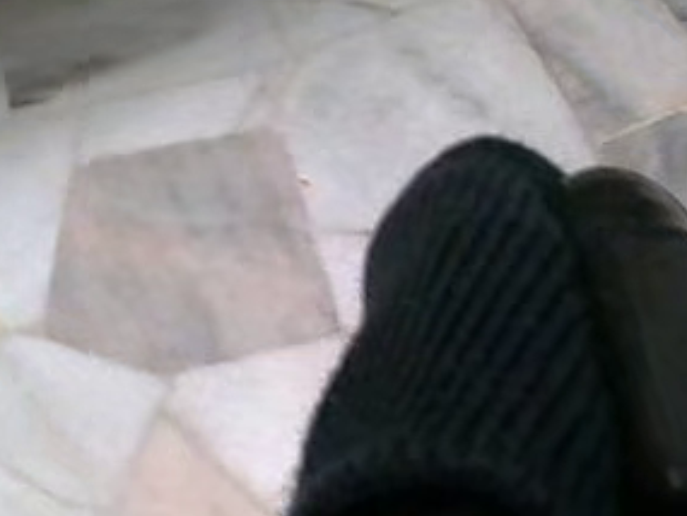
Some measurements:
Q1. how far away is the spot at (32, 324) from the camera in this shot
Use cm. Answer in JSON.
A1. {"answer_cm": 92.0}

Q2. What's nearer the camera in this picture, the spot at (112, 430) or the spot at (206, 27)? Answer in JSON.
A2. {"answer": "spot at (112, 430)"}

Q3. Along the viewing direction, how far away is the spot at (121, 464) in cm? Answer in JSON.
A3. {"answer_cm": 83.1}

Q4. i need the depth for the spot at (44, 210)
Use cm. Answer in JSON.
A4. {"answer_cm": 97.9}

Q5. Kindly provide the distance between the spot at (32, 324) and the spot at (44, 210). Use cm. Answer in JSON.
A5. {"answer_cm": 12.2}

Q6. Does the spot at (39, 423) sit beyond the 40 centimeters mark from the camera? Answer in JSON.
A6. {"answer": true}

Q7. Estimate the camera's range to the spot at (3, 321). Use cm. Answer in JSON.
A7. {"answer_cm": 92.9}

